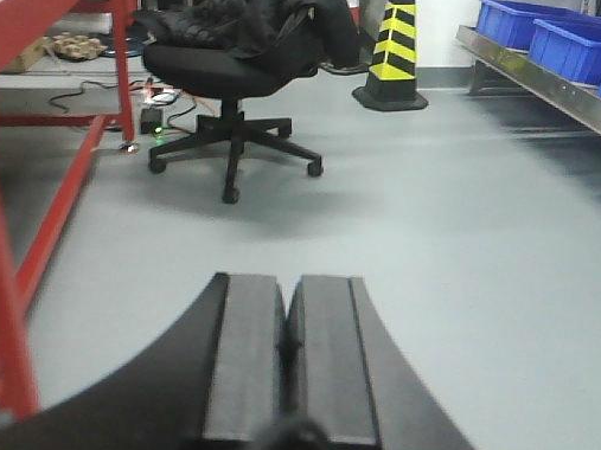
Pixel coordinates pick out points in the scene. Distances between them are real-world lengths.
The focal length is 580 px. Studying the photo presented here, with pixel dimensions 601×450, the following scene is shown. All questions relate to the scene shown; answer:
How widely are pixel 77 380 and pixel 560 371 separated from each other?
3.695ft

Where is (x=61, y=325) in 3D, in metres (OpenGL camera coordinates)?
(-0.589, -0.246, -1.443)

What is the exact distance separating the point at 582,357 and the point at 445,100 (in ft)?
6.59

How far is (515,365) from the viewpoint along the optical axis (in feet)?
4.79

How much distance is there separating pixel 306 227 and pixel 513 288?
0.62 metres

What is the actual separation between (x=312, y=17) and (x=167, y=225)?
790 millimetres

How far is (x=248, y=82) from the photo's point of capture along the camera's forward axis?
1.69m

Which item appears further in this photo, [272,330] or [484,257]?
[484,257]

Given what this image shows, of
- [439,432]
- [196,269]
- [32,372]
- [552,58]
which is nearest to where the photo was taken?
[439,432]

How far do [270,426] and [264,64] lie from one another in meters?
1.72

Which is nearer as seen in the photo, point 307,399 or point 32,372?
point 307,399

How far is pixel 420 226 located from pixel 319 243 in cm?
35.6

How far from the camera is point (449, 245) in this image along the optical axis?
1833 mm

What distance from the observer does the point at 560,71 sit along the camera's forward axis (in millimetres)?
2435

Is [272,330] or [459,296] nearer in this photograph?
[272,330]

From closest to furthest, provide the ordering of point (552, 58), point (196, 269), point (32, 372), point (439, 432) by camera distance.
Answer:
point (439, 432) → point (32, 372) → point (196, 269) → point (552, 58)

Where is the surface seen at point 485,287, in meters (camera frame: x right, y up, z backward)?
(0.512, -0.171, -1.670)

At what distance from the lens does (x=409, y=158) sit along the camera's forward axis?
235.9cm

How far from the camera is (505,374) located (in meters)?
1.44

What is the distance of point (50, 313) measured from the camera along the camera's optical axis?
1.45 meters

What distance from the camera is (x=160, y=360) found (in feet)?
0.30

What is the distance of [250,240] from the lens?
5.804ft

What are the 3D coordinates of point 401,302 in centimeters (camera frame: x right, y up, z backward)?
(26.0, -20.1, -155.1)
